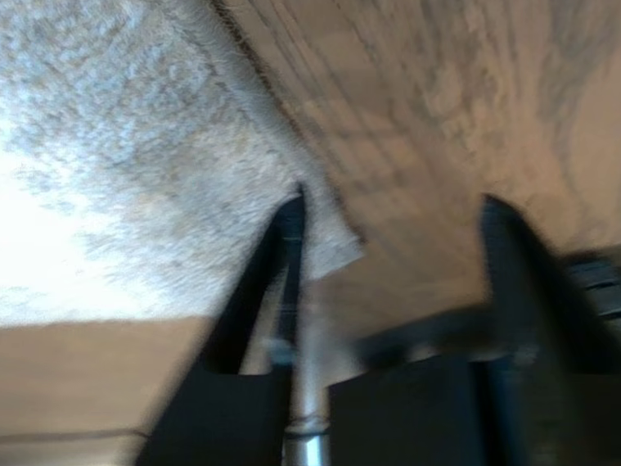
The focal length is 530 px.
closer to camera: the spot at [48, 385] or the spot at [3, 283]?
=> spot at [3, 283]
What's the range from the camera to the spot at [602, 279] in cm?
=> 34.4
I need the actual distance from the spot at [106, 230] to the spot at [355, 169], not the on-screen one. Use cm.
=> 13.0
